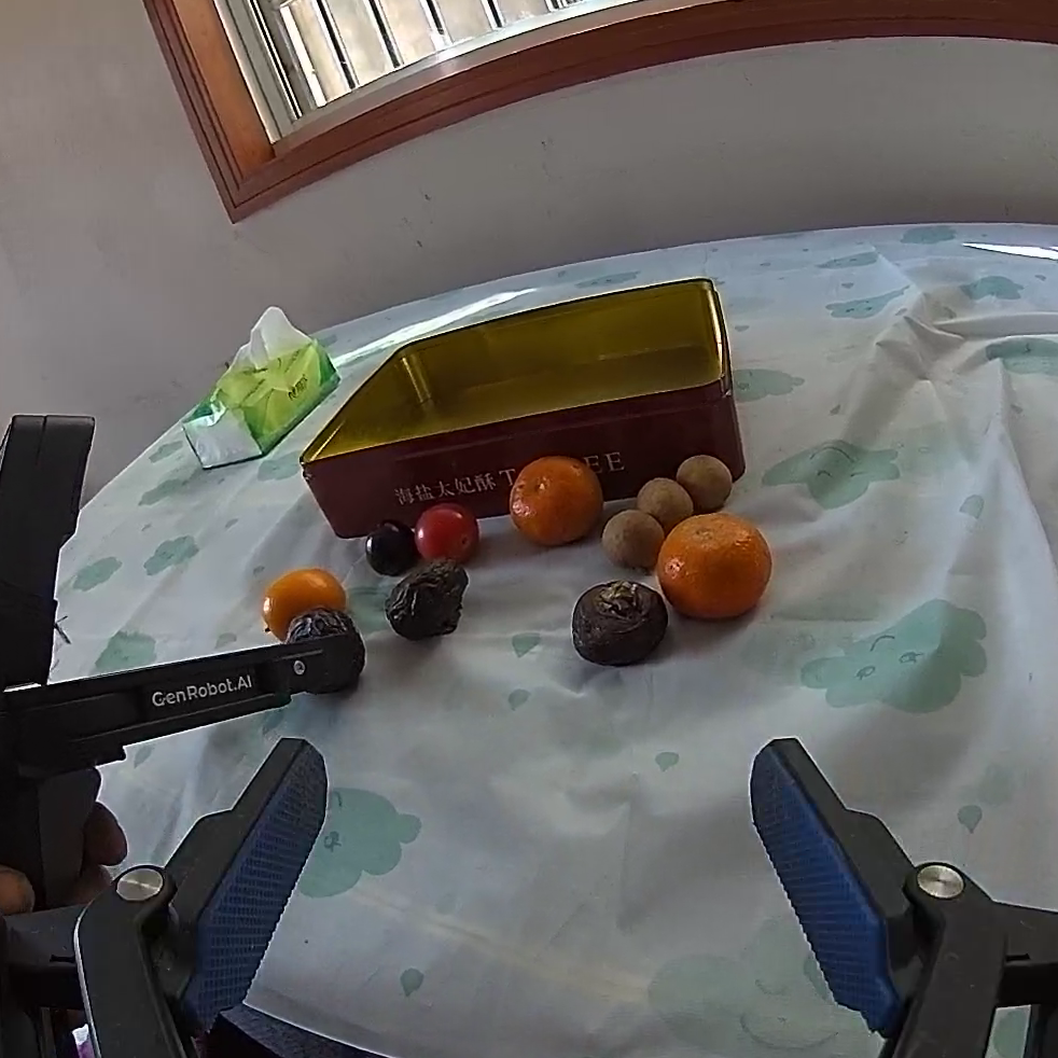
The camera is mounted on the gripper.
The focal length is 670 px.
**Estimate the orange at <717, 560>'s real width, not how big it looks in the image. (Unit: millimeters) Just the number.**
42

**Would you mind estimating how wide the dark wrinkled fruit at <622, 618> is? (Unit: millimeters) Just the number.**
34

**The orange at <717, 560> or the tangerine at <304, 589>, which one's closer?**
orange

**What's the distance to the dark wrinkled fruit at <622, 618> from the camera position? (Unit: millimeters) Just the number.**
230

